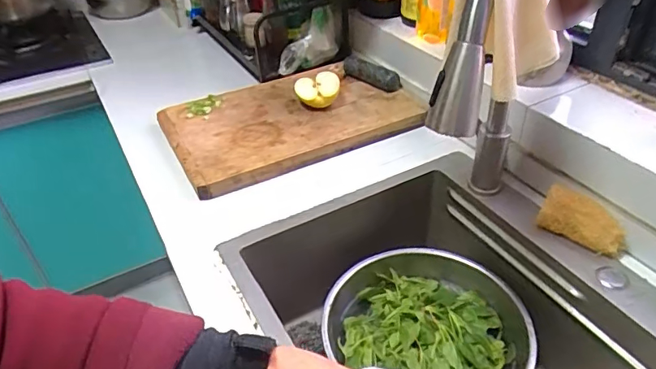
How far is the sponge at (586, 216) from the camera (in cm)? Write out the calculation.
Edges: (542, 202), (625, 240)
Actual size ≈ 12.4 cm
Apparent size = √((625 - 542)² + (240 - 202)²) = 91 px
Focal length ≈ 490 px
Distance = focal length × actual size / apparent size = 490 × 12.4 / 91 = 66.8 cm
